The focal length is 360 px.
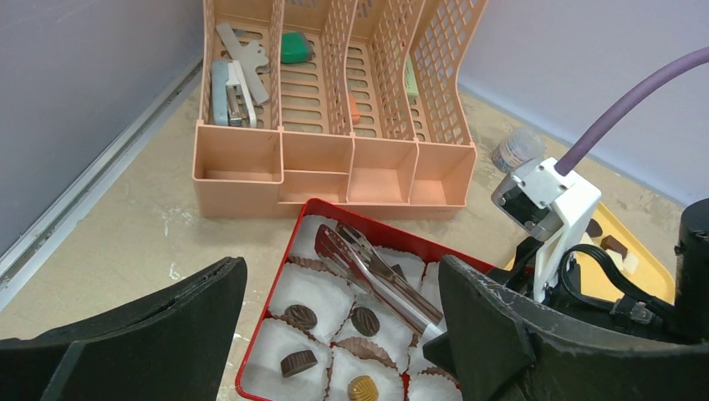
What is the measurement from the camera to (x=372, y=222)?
0.402 m

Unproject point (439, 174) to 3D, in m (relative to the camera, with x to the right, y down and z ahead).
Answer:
(0.112, -0.042, 0.506)

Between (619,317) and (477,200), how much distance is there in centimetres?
33.9

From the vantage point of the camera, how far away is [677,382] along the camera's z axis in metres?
0.043

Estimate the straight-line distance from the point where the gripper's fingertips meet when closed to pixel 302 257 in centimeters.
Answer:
26.1

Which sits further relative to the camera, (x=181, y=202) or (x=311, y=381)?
(x=181, y=202)

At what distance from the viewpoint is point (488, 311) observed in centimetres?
9.3

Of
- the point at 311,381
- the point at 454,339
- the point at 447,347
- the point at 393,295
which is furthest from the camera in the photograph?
the point at 311,381

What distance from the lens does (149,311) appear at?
0.283ft

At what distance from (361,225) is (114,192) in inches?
10.67

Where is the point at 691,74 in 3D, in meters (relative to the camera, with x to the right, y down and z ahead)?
(0.489, -0.190, 0.524)

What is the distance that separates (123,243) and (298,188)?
0.621 feet

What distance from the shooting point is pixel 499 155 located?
1.854 ft

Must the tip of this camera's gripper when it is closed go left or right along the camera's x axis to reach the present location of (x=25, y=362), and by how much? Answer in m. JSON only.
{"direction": "left", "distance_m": 0.039}

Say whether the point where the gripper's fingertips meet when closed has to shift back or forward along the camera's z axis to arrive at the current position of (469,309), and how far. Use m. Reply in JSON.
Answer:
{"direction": "back", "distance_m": 0.039}

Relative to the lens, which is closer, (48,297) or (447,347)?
(447,347)

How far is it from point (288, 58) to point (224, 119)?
0.156 m

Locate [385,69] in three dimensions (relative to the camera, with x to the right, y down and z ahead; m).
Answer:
(0.038, -0.196, 0.523)

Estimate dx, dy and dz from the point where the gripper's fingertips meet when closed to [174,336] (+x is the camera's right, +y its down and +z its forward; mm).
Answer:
(-39, 8, -58)

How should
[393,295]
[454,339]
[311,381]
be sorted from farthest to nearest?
1. [311,381]
2. [393,295]
3. [454,339]

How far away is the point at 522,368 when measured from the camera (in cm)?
7.4

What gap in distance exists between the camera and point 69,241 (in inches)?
13.83

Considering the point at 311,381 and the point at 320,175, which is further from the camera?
the point at 320,175

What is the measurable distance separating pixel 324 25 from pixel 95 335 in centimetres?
56.3

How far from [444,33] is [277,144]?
309mm

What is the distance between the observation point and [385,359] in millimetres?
376

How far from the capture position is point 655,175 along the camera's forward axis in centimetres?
68.0
